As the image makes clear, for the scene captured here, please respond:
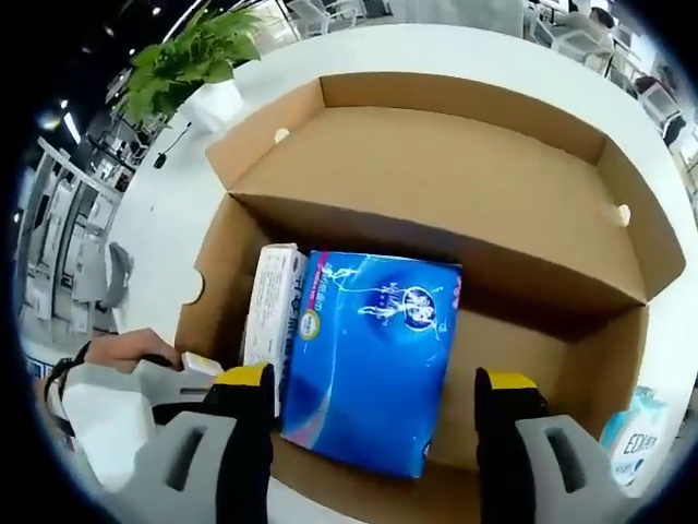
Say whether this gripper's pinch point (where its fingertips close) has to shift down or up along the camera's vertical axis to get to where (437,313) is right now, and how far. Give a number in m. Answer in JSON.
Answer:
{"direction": "up", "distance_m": 0.031}

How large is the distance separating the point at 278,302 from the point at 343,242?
0.190 ft

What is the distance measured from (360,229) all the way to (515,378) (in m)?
0.111

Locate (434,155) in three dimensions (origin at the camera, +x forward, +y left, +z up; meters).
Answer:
(0.128, -0.044, 0.070)

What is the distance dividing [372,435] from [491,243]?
11.8 centimetres

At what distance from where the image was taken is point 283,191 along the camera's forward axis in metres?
0.127

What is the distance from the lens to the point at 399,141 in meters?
0.142

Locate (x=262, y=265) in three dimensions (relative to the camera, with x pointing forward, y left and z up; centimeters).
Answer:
(14.6, 6.9, 0.1)

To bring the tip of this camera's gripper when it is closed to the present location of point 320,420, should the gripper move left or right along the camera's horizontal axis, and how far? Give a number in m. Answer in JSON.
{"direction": "left", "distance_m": 0.038}

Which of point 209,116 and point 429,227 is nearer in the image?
point 429,227

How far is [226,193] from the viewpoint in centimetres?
14.2

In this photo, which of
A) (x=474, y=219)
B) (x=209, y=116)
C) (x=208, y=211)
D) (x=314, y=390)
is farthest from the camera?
(x=209, y=116)

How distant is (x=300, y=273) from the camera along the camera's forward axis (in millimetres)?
147

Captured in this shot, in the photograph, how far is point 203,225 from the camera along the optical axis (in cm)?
28.8

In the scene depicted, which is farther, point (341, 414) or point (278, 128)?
point (278, 128)

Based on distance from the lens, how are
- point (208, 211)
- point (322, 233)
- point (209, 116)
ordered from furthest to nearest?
point (209, 116)
point (208, 211)
point (322, 233)

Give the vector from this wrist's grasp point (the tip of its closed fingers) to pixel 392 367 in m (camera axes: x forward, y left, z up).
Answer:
(-0.016, -0.003, 0.003)

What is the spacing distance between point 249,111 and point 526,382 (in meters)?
0.593

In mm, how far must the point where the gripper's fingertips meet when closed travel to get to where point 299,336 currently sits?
53

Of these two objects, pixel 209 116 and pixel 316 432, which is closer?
pixel 316 432

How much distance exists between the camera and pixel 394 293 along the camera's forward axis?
12.2 cm

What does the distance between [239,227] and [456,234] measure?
154 mm

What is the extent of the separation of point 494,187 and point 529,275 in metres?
0.053

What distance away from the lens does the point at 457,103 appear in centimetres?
15.3

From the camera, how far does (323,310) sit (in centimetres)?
13.1

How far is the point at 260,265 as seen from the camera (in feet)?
0.480

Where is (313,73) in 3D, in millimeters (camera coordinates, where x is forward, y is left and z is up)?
(358, 110, 420)
